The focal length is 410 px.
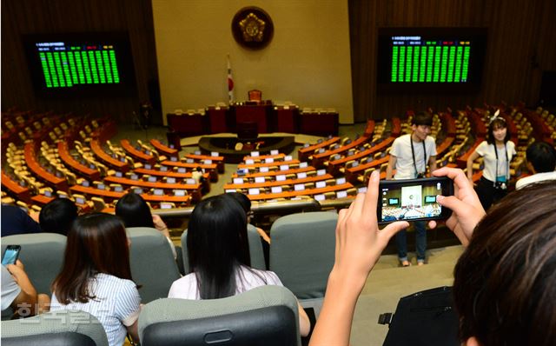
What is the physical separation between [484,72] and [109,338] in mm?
15328

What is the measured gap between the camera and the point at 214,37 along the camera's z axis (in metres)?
13.9

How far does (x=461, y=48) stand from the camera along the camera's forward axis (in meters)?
13.5

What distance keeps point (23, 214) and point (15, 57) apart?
14.4 meters

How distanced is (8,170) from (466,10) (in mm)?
14434

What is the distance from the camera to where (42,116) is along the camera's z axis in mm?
14008

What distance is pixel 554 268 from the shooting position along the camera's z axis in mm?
455

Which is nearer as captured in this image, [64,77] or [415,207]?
[415,207]

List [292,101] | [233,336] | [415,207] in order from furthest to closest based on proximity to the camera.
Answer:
[292,101] > [415,207] > [233,336]

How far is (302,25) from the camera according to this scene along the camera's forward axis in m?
13.7

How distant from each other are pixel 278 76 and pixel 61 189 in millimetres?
8227

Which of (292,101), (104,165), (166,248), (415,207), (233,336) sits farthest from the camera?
(292,101)

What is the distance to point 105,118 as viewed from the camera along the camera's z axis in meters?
14.5

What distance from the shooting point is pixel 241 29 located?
538 inches

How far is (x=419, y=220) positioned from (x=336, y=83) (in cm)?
1314

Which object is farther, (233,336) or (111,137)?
(111,137)

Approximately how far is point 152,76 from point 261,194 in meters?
9.66

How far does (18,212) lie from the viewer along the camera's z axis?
3055 mm

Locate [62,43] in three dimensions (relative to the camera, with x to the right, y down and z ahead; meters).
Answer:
(-7.31, -4.40, 14.02)

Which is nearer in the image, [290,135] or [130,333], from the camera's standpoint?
[130,333]

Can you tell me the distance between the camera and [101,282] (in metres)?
1.79

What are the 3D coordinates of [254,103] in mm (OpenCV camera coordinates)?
(-745, -2263, 13383)

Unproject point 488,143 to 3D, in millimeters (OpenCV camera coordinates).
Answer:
(1915, -272, 3760)
